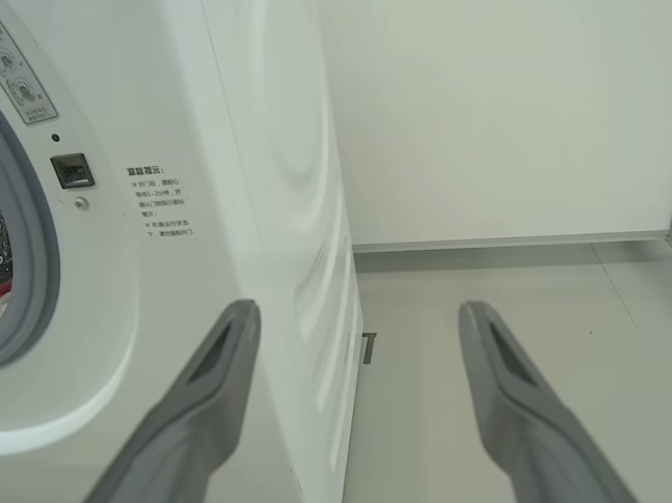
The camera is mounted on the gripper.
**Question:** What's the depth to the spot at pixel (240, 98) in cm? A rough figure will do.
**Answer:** Approx. 36 centimetres

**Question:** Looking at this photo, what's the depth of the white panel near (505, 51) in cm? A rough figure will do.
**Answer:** Approx. 88 centimetres

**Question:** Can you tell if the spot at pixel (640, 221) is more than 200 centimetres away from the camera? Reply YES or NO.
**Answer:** NO

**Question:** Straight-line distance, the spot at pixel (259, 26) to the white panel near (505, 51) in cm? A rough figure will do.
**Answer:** Approx. 59 centimetres

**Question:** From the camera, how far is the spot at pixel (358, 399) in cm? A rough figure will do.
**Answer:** Approx. 79 centimetres

